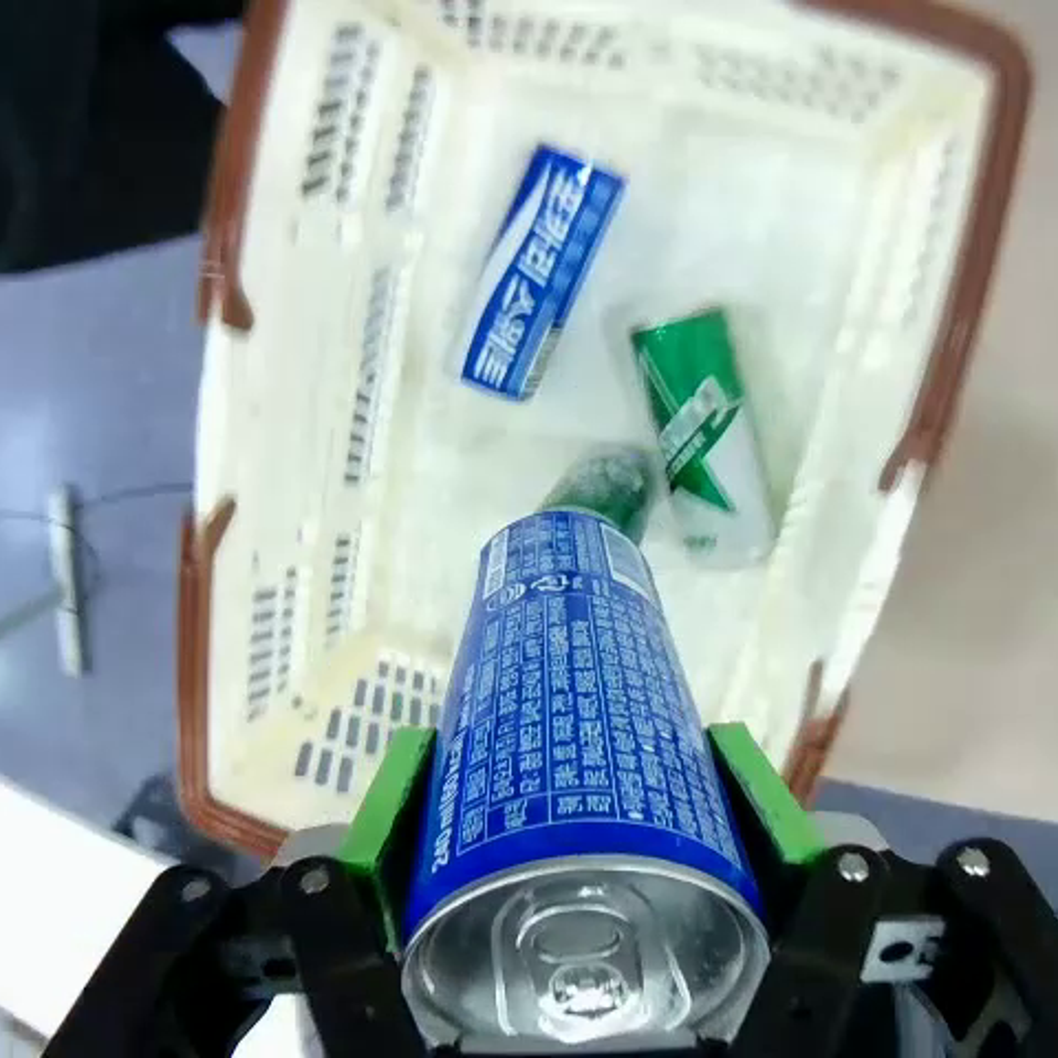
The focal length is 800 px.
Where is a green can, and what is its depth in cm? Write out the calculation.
Pixel: (717, 479)
Edges: (677, 319), (738, 565)
Size in the image = sqrt((738 - 677)^2 + (565 - 319)^2) = 253 px
Actual size: about 12.9 cm
Distance = focal length * actual size / size in the image = 800 * 12.9 / 253 = 40.8 cm
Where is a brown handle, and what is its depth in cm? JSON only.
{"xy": [236, 144], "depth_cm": 23.3}
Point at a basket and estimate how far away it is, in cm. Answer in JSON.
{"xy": [814, 159], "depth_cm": 37.8}
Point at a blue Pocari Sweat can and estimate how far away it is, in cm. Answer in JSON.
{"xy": [585, 904], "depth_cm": 9.7}
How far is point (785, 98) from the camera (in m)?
0.315
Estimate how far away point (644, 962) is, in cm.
9.9
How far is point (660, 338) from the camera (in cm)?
38.2
